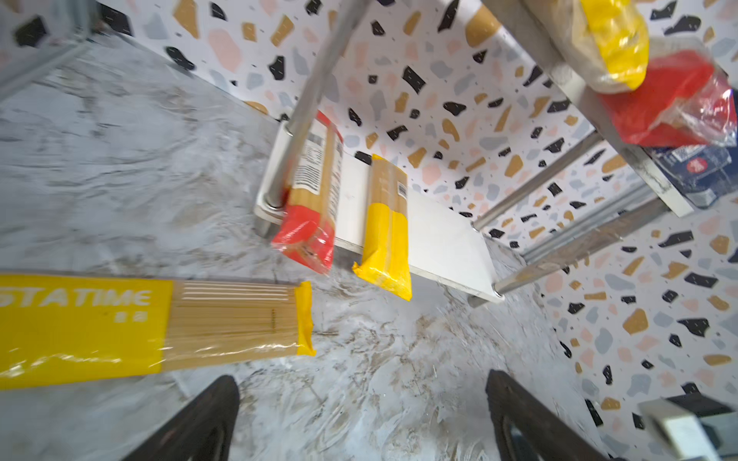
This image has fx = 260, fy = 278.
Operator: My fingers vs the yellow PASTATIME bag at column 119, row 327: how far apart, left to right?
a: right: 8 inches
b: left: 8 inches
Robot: b
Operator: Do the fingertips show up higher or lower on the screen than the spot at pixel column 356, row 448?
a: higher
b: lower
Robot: a
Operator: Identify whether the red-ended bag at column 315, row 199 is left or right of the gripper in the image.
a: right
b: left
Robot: b
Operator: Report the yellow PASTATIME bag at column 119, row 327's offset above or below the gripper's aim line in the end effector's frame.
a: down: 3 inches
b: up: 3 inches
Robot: a
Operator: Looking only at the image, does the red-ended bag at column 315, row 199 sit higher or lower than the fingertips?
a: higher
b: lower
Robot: a
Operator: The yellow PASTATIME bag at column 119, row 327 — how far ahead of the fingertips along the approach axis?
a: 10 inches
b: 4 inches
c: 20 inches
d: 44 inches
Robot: b
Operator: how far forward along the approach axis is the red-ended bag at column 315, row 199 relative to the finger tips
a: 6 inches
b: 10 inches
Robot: b
